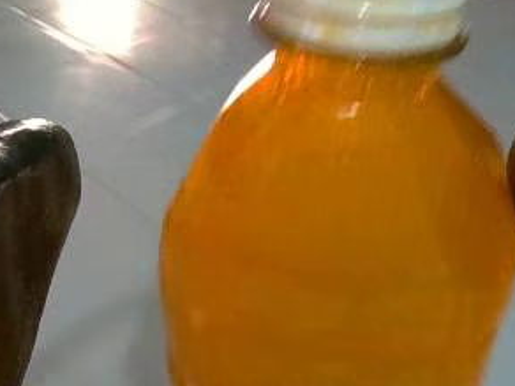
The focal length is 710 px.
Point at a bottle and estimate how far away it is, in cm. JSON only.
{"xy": [343, 238], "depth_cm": 9.6}
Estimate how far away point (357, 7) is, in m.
0.09
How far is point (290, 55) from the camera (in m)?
0.10
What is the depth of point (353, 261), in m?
0.10
